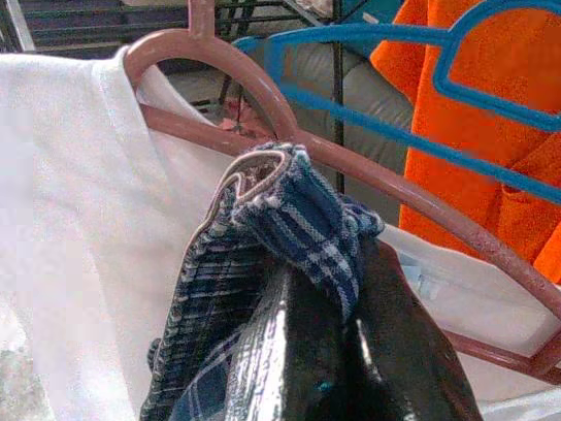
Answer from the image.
(1) distance from camera to the surface at (x=317, y=289)? In inches, please.
Solution: 2.6 inches
(2) Would the surface at (x=302, y=194) be farther from the viewpoint than the surface at (x=415, y=201)? Return a boolean.
Solution: false
(3) distance from camera to the surface at (x=350, y=228)? In inches, please.
Solution: 2.7 inches
